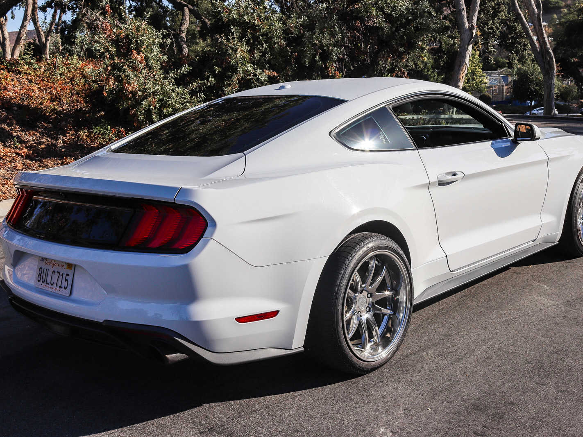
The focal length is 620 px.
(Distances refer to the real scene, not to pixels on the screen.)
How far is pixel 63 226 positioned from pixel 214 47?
40.3 ft

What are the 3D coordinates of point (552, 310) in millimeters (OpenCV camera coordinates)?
(1849, 651, 4378)

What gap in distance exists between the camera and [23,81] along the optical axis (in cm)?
1543

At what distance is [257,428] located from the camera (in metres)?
2.93

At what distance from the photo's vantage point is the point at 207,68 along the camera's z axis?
14.4m

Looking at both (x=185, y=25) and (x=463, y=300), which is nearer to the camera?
(x=463, y=300)

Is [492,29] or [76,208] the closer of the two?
[76,208]

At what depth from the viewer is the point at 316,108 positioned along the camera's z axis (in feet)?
12.3

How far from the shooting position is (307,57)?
52.2 ft

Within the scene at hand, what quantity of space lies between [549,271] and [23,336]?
13.7 feet

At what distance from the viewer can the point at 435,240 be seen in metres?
3.88

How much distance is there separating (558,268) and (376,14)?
1458 cm

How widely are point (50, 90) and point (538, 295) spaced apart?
13507 mm

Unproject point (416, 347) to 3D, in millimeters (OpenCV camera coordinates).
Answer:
(773, 798, 3812)

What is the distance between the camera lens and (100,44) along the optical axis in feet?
41.2

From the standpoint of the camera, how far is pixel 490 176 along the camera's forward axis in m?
4.28

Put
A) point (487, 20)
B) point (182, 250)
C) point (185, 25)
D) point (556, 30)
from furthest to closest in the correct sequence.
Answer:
point (556, 30) → point (487, 20) → point (185, 25) → point (182, 250)

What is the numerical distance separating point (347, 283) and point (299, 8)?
1593 centimetres

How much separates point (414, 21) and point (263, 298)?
18.0 m

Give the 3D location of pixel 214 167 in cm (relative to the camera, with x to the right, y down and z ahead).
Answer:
(-39, -26, 316)

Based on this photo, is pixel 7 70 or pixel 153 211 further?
pixel 7 70

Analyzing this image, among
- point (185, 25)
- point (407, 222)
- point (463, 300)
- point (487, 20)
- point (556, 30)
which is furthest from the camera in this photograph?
point (556, 30)

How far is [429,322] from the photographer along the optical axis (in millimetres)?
4220
